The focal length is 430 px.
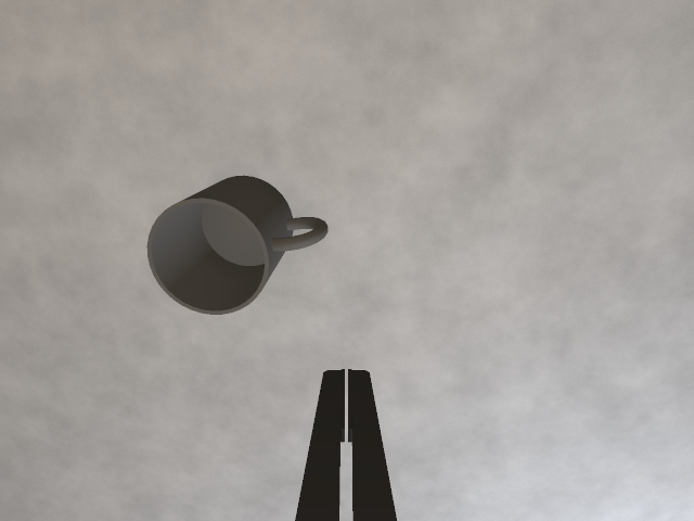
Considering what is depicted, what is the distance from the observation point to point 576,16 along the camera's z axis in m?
0.32

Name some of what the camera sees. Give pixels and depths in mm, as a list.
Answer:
- mug [223,245]: 390 mm

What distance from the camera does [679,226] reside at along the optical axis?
364mm

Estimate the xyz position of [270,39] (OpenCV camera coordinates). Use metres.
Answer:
(-0.059, -0.171, 0.335)

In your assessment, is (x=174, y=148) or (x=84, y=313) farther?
(x=84, y=313)

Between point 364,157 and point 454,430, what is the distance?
0.960ft

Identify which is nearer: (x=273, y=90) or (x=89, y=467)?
(x=273, y=90)

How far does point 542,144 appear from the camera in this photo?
0.35 m

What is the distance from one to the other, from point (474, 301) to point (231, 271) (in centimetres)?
22.1

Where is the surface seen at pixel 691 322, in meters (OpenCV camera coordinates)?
(0.313, 0.057, 0.393)

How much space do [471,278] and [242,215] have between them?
215mm

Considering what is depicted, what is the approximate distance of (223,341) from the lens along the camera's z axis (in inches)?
16.89

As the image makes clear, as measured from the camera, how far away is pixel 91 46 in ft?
1.13

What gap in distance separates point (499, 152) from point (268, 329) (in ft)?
0.86

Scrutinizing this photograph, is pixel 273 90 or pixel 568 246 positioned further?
pixel 568 246

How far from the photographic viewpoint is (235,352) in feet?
1.42

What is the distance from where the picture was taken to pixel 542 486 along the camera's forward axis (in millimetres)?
467

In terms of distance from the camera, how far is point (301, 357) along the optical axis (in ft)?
1.41
